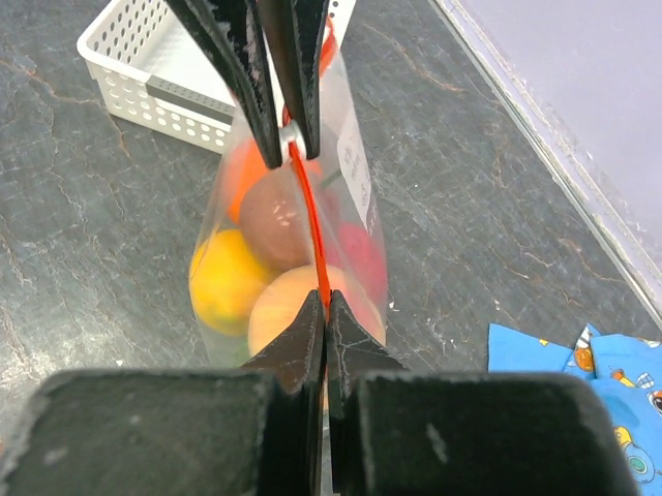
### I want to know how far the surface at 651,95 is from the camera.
It's 48.3cm away.

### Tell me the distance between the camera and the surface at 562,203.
Approximately 54.8cm.

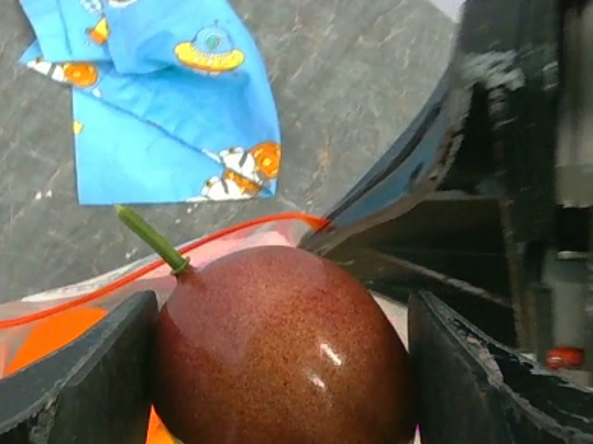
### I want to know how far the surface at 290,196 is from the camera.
It's 50.0cm away.

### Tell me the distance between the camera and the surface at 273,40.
Approximately 57.2cm.

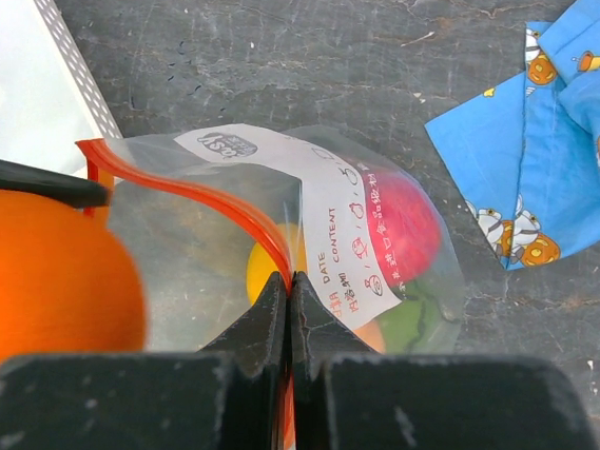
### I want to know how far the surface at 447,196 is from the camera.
It's 38.0cm away.

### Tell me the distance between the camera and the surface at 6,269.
Approximately 8.8cm.

